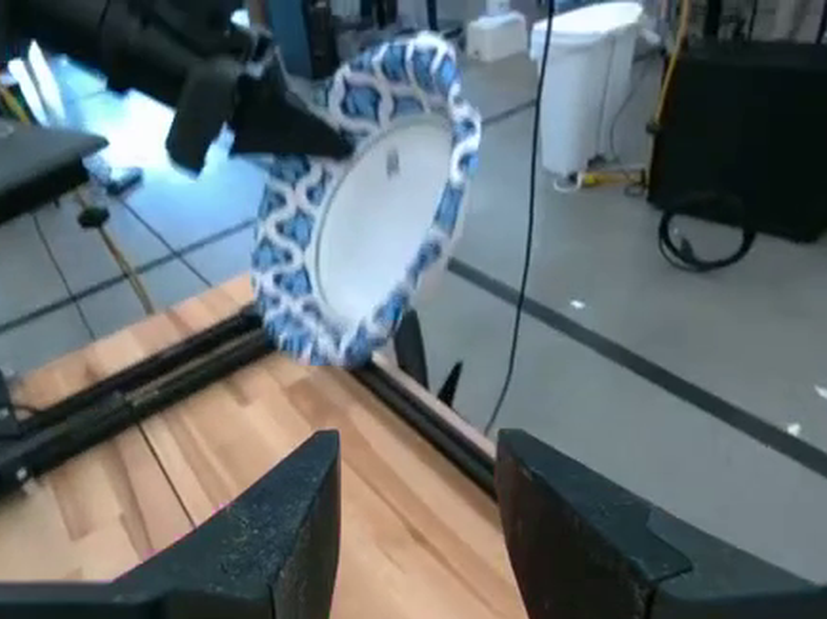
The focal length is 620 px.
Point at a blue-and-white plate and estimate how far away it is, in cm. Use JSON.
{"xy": [361, 216], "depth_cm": 39.6}
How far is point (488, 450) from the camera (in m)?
0.51
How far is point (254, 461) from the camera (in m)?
0.56
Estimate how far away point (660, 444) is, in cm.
155.0
